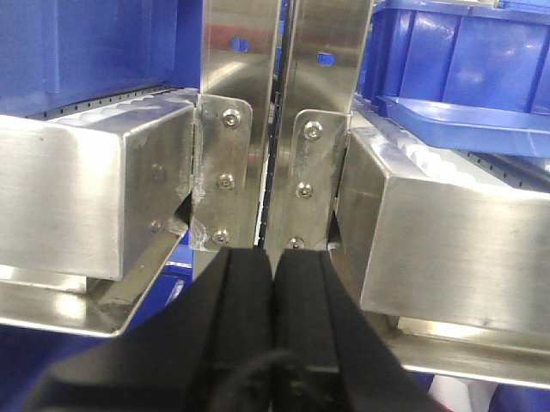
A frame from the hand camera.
Compared with pixel (371,338), is pixel (222,122) farther from the camera? Yes or no?
Answer: yes
Let me know whether pixel (39,201) is farther from the camera than 4 inches. Yes or no?
Answer: yes
What is the depth value of pixel (523,305), in inches? No need to be exact. Don't use digits.
Answer: seven inches
Now determine: pixel (362,359) or pixel (320,49), which is farther from the camera?
Answer: pixel (320,49)
What's the depth of pixel (222,330) in this frame, in inches? No need to be exact. Don't use digits.
Answer: three inches
How far is pixel (320,49) away from pixel (222,330), in inches? No need to be exact. Don't use digits.
Answer: nine inches
Using depth, how far is pixel (39,201) from pixel (362,359), in inches? No need to be exact. Don't use digits.
Answer: six inches
